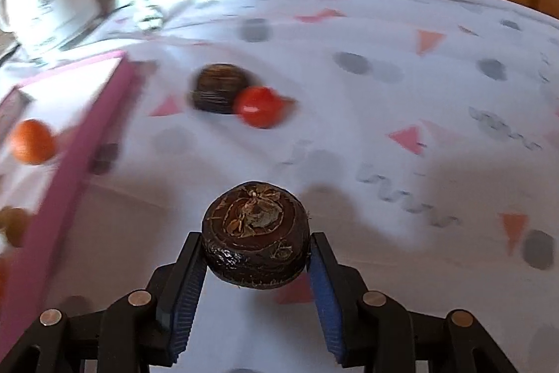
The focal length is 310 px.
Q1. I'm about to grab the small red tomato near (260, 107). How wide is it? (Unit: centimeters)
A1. Somewhere near 3.3 cm.

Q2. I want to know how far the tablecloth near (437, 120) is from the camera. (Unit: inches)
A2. About 7.5 in from the camera.

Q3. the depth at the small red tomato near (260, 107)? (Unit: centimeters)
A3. It's about 19.8 cm away.

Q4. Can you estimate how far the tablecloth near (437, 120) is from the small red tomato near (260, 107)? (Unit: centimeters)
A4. I get 12.7 cm.

